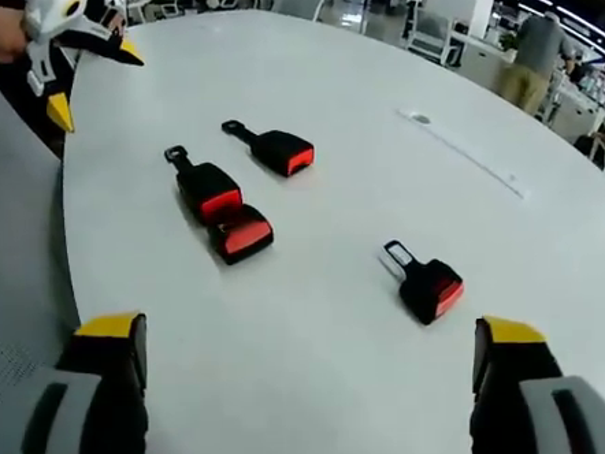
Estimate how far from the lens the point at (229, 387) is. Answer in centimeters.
About 18.2 cm.
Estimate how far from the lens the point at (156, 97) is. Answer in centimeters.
About 46.6 cm.
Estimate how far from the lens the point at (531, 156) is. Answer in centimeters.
About 48.9 cm.
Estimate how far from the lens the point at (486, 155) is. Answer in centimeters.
About 44.8 cm.
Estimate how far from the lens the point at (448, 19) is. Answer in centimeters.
About 204.8 cm.
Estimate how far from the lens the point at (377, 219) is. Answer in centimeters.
About 31.0 cm.
